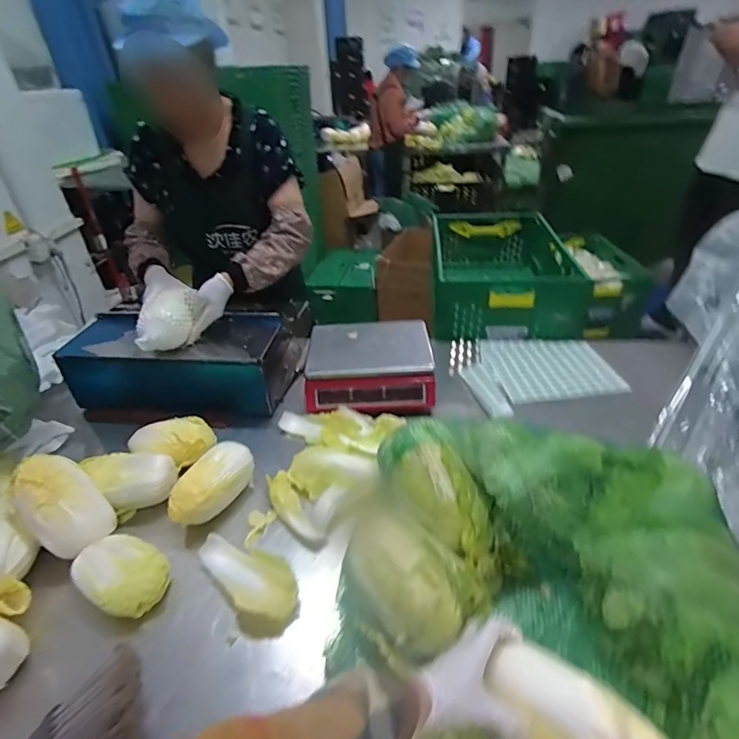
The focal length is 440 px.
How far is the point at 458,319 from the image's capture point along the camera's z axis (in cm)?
121.3

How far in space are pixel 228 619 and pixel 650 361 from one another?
130.7cm

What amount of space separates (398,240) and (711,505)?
7.156 ft

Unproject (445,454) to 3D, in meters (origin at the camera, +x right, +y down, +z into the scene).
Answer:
(0.118, 0.132, 0.679)

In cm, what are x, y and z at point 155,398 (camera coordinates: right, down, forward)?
(-47.6, 6.4, 97.3)

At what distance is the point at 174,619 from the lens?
65.6 centimetres

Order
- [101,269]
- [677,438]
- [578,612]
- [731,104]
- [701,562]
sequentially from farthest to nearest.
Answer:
[101,269], [731,104], [677,438], [578,612], [701,562]

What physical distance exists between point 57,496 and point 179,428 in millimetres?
231

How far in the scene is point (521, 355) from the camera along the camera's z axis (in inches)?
45.28

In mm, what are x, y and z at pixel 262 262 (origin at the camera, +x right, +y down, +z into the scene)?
(-247, -245, 1006)

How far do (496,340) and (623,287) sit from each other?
999mm

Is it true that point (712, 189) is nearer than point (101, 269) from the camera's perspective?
Yes

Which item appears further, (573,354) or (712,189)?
(712,189)

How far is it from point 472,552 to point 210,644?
1.291 ft

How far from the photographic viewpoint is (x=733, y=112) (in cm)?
152.3

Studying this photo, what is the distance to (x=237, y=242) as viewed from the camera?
1.139 m

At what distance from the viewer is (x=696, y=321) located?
3.543 ft

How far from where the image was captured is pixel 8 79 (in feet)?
5.116

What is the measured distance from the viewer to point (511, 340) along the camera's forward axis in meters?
1.209

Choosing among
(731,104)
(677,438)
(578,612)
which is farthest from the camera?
(731,104)

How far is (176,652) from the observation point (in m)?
0.614

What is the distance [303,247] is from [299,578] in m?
0.737

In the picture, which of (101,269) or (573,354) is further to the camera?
(101,269)
